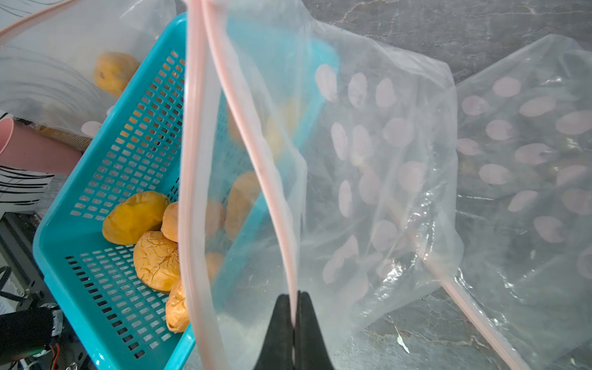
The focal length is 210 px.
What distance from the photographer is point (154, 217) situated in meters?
0.30

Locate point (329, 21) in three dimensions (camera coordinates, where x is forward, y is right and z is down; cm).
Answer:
(34.6, 5.5, -25.0)

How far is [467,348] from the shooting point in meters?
0.20

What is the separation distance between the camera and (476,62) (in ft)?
0.87

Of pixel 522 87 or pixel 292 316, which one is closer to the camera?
pixel 292 316

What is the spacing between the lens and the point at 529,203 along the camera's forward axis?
0.711 ft

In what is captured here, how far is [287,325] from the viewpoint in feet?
0.24

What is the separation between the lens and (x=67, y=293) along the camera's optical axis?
0.746 ft

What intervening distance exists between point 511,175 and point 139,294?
0.45 metres

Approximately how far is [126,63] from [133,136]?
10.0cm

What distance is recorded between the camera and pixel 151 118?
305 millimetres

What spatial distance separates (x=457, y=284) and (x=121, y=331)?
1.147 feet

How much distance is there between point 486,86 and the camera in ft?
0.84

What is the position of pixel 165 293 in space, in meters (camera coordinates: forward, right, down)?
(0.272, -0.169, 0.131)

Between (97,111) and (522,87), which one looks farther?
(97,111)

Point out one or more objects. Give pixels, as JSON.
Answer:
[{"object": "bag", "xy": [373, 159]}]

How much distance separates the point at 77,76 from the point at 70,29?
0.05m

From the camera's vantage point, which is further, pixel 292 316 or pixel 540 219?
pixel 540 219
